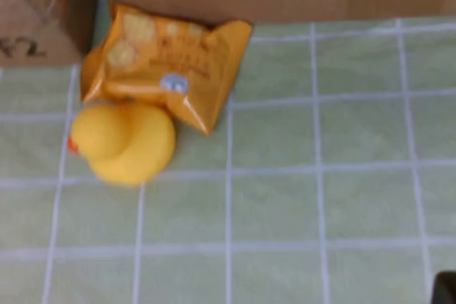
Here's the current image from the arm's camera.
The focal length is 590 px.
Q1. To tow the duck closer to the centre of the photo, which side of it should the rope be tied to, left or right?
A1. Right.

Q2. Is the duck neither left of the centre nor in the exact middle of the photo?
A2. No.

